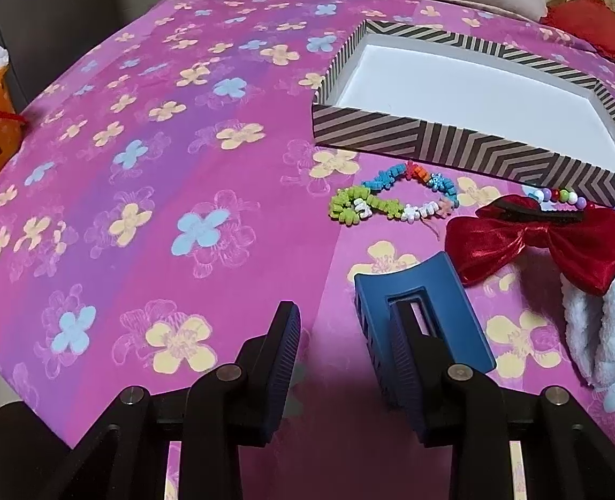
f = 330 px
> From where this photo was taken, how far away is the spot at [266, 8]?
Approximately 51.6 cm.
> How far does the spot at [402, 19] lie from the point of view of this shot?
Approximately 44.1 cm.
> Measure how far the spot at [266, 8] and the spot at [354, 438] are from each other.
Approximately 68.2 cm.
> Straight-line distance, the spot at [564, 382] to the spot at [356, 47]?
Approximately 36.1 cm.
